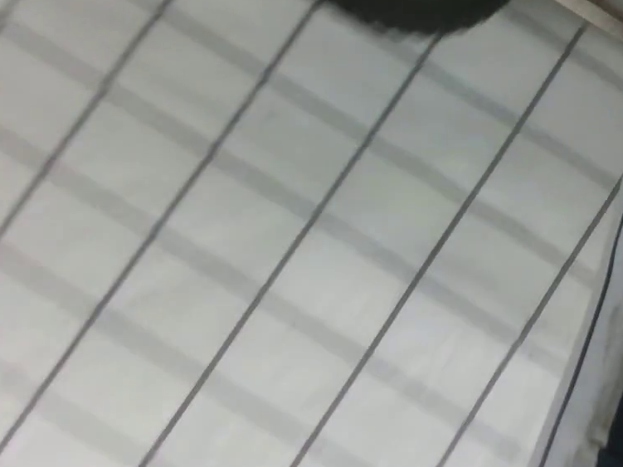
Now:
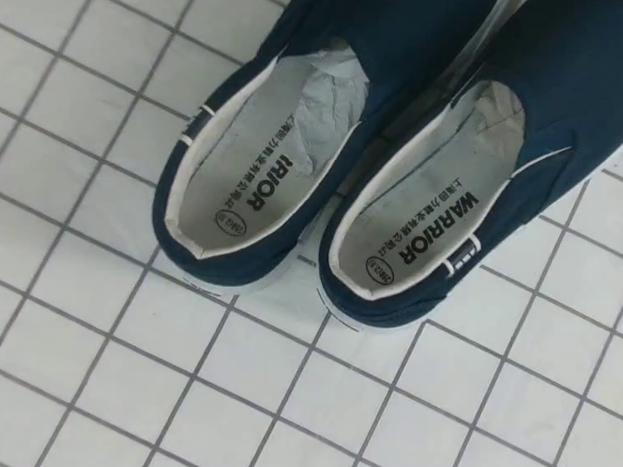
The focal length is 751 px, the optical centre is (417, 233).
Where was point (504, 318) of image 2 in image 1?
out of view
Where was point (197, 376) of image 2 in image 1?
out of view
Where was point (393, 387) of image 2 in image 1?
out of view
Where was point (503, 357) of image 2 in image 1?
out of view
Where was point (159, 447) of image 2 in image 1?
out of view
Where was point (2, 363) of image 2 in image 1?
out of view
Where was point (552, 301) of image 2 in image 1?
out of view
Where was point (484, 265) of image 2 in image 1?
out of view
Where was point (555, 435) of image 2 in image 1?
out of view
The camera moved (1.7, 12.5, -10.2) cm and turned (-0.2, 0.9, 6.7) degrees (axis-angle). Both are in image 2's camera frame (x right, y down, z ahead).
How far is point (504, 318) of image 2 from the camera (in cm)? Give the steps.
Match in image 1: out of view, so can't triangulate
Depth by eye ≈ 39.7 cm
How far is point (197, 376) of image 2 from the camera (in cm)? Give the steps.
Match in image 1: out of view, so can't triangulate
Depth by eye ≈ 37.4 cm
